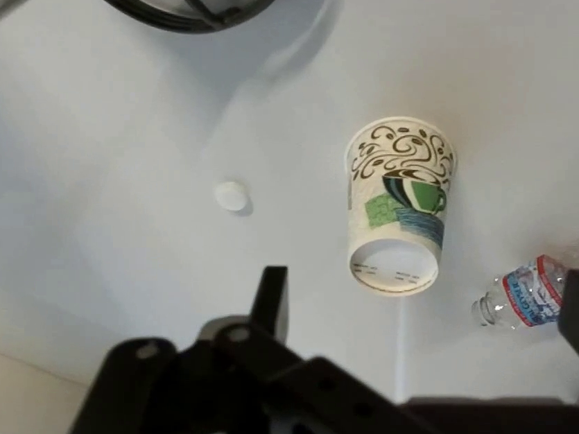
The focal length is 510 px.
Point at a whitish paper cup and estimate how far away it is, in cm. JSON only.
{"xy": [399, 153], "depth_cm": 35.8}
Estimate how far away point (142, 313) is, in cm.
62.8
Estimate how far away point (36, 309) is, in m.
0.659
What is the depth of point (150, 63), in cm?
37.9
